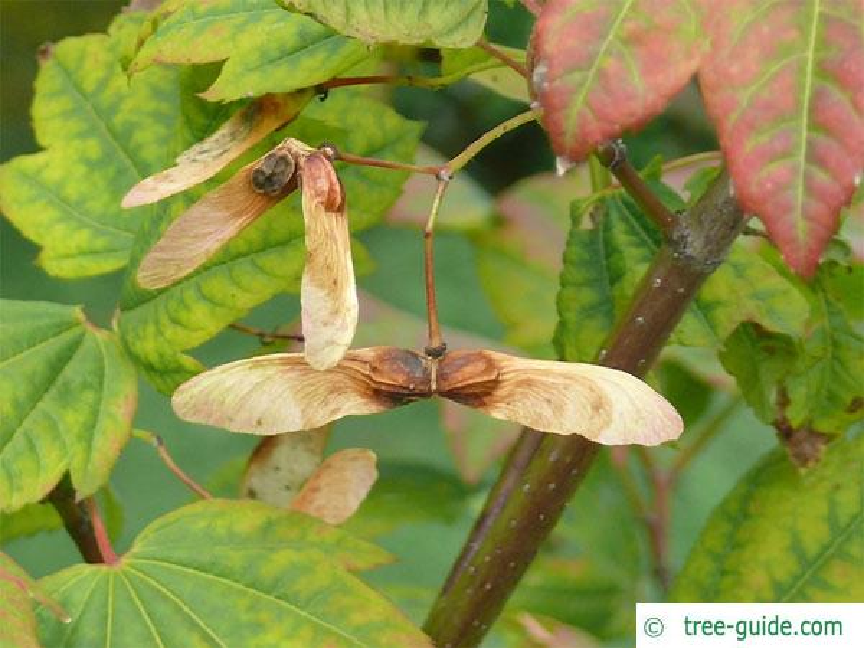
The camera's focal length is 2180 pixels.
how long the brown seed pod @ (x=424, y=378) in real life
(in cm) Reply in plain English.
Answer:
It measures roughly 6.2 cm.
